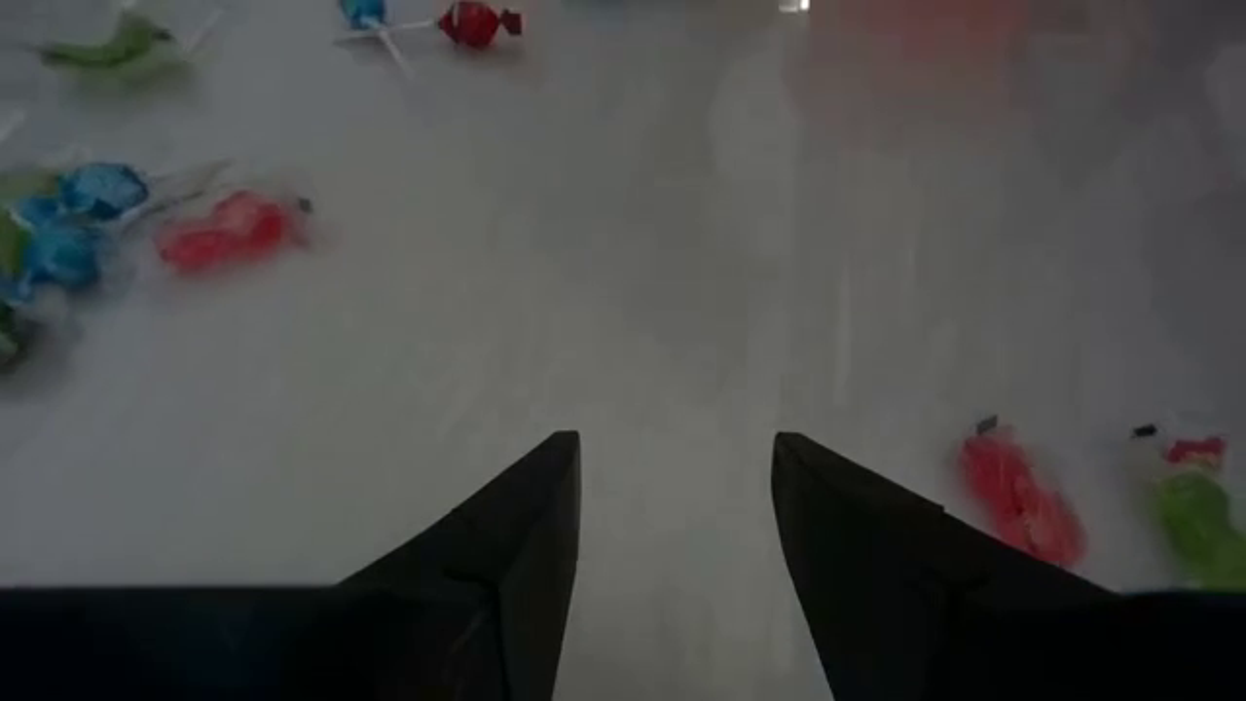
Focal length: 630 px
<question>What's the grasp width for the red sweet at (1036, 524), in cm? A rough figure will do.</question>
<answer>Something like 2 cm.</answer>
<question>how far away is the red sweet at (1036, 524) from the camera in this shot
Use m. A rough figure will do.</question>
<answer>Depth: 0.19 m.</answer>
